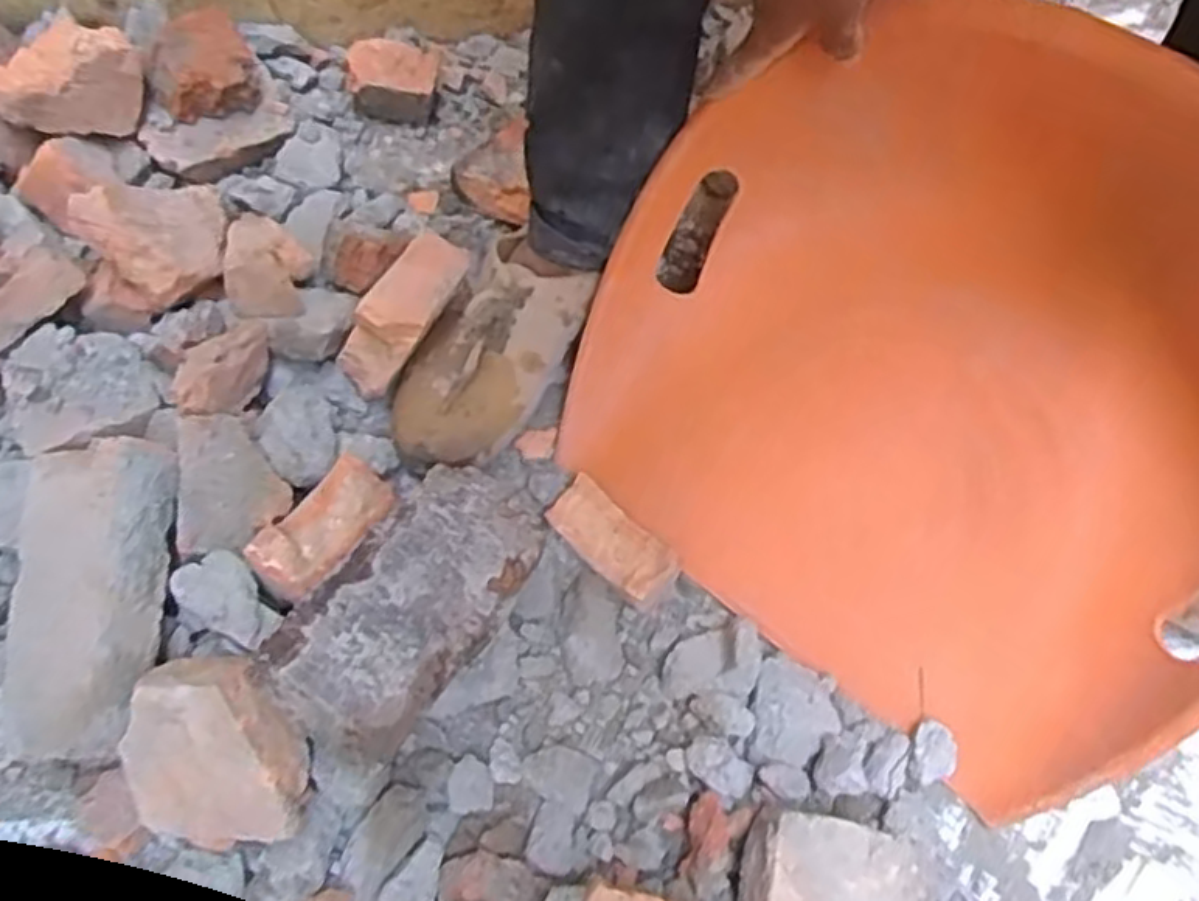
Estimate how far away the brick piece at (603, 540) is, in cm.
64.4
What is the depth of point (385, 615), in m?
0.529
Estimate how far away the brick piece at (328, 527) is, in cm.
56.5
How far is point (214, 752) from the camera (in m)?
0.516
